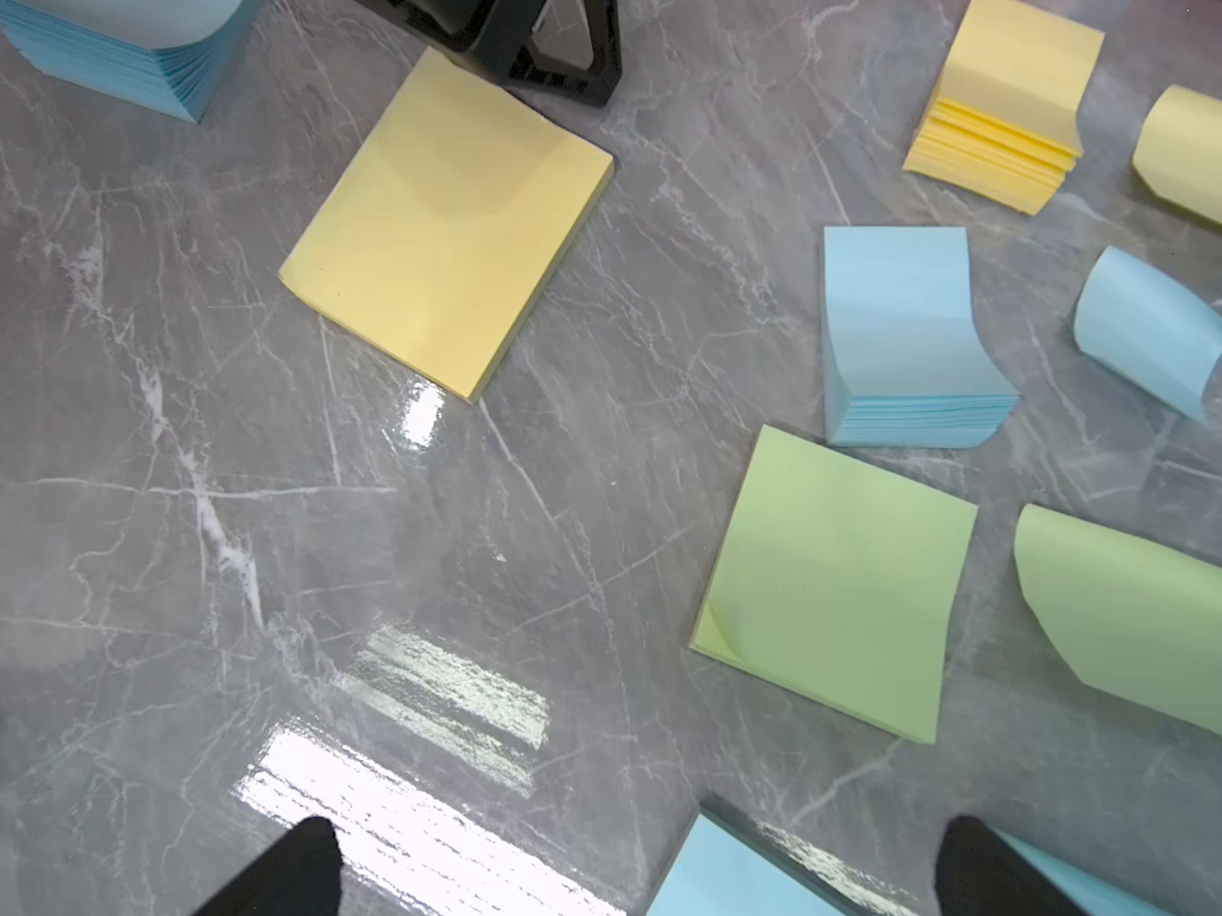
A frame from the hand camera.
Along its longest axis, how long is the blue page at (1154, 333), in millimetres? It's 52 mm long.
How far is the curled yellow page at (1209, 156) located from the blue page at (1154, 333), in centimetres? Estimated: 7.3 cm.
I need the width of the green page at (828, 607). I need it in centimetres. My estimate is 7.7 cm.
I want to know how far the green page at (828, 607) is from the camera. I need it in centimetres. I'd estimate 20.1 cm.
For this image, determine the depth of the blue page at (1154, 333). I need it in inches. About 8.8 in from the camera.
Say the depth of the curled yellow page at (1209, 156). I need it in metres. Depth: 0.234 m.
